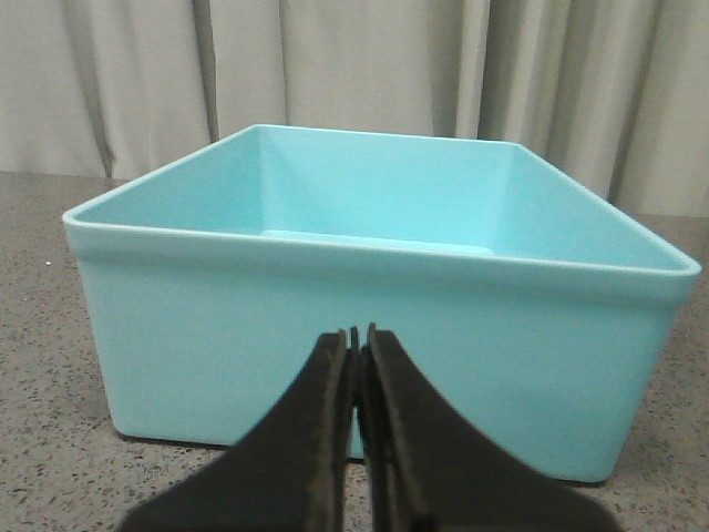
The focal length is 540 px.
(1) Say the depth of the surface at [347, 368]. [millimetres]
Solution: 110
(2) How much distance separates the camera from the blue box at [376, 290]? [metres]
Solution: 0.203
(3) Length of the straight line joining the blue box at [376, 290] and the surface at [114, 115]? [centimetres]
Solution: 58.9
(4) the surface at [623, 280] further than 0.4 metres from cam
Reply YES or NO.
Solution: NO
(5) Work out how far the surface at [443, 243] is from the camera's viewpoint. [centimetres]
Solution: 51.9
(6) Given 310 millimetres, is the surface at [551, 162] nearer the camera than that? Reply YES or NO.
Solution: NO
